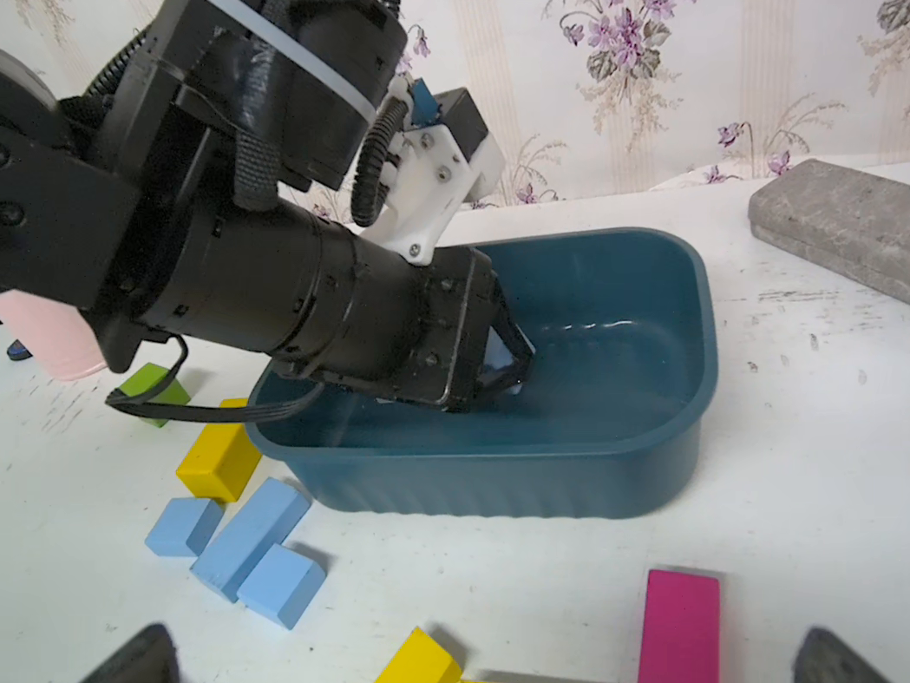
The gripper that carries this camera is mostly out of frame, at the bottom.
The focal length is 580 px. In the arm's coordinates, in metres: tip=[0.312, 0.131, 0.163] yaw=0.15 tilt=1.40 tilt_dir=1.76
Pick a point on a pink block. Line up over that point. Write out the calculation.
Pink block: pixel (679, 668)
Spot straight below the gripper: below the picture
Gap right in the picture ≈ 0.036 m
Gap up in the picture ≈ 0.060 m
Picture right, in the arm's axes = (cos(yaw), sin(yaw)) = (cos(0.15), sin(0.15)) = (0.989, 0.149)
Picture up, in the arm's axes = (-sin(yaw), cos(yaw)) = (-0.149, 0.989)
Move = gap right × picture right + gap up × picture up = 0.036 × (0.989, 0.149) + 0.060 × (-0.149, 0.989) = (0.027, 0.065) m
New position = tip + move = (0.312, 0.131) + (0.027, 0.065) = (0.339, 0.196) m
Length of the move = √(0.027² + 0.065²) = 0.070 m
Lined up before moving (within 0.02 m)? 0.070 ≥ 0.02, so no
